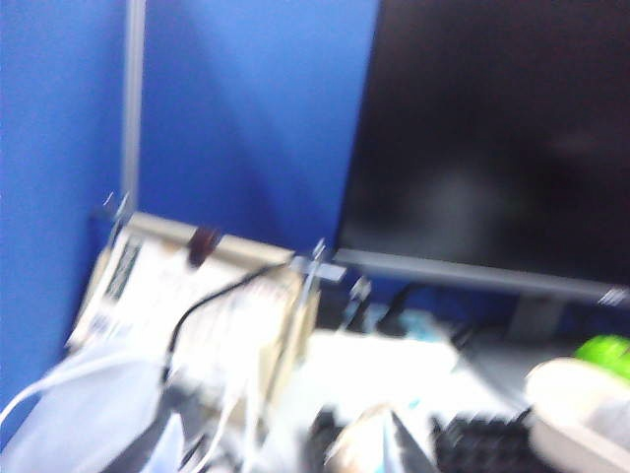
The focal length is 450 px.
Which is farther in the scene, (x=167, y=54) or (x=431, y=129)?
(x=167, y=54)

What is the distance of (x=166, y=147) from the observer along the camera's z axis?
542 mm

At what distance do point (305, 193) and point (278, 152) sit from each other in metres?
0.063

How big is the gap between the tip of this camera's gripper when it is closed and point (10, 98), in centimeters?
28.3

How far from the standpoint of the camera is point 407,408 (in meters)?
0.307

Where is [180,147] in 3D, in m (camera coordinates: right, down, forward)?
(-0.173, -0.109, 0.543)

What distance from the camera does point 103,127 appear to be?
1.479ft

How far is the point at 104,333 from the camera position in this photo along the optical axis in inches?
15.83

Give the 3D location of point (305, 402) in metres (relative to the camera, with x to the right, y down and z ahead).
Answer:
(-0.018, 0.164, 0.446)

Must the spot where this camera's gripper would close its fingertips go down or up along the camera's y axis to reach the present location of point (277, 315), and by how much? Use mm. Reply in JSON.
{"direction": "down", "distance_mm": 31}

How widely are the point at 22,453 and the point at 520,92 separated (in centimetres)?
48.1

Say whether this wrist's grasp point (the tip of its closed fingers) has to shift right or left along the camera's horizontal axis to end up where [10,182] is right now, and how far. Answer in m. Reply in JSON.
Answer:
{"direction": "left", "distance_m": 0.188}

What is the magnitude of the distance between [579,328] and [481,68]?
47.8cm

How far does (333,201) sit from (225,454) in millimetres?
325

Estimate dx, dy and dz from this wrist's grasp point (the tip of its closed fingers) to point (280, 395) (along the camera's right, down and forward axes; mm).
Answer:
(-32, 113, 332)

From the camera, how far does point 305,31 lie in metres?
0.512

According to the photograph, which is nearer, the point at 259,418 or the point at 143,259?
the point at 259,418

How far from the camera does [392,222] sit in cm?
44.2

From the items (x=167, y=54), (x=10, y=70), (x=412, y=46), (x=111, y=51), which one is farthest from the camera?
(x=167, y=54)

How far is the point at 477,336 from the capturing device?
615mm

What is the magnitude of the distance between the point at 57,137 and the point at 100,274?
13.3cm

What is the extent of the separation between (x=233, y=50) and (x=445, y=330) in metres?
0.457

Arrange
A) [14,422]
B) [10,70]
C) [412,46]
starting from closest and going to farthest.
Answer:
[10,70] → [14,422] → [412,46]

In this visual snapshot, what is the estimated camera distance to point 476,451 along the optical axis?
0.365m

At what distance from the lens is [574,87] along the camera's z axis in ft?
1.369

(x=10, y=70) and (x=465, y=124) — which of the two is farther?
(x=465, y=124)

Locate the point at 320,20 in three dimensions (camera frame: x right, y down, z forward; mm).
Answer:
(-3, -247, 510)
